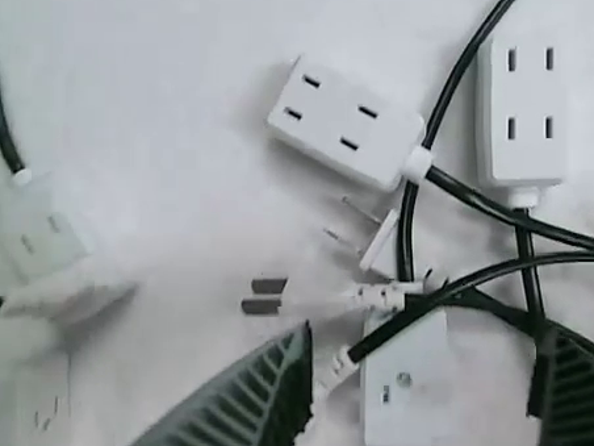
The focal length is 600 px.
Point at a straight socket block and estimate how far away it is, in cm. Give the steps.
Position in the image: (522, 109)
Opposite edges: (517, 36), (522, 183)
Apparent span = sqrt((522 - 517)**2 + (183 - 36)**2) = 147 px
Real span ~ 4.6 cm
Depth = focal length * real span / apparent span = 600 * 4.6 / 147 = 18.8 cm
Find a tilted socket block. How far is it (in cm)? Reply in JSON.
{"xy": [348, 123], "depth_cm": 18.5}
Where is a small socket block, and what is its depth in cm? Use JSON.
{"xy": [398, 390], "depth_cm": 19.4}
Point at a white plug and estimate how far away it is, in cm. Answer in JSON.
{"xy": [373, 241], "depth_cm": 19.5}
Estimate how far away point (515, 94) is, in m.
0.188
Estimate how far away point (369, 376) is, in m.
0.190
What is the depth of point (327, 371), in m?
0.190
